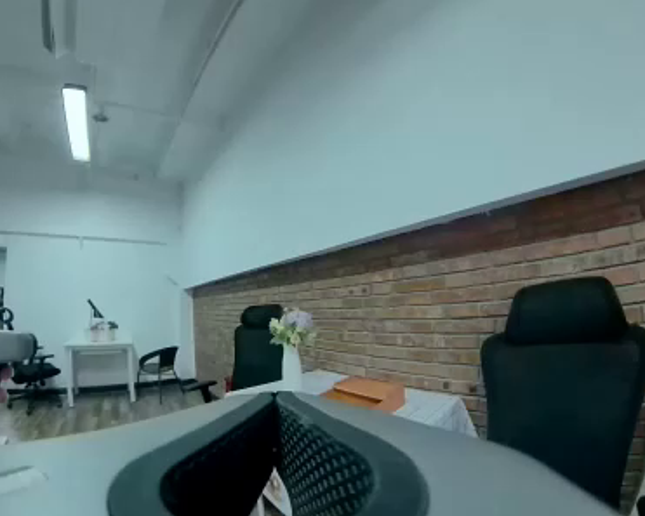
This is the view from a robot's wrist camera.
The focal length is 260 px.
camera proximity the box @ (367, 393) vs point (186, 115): The box @ (367, 393).
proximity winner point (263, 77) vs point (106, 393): Point (263, 77).
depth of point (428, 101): 0.95 m.
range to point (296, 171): 1.54 m.
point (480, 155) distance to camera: 0.81 m.
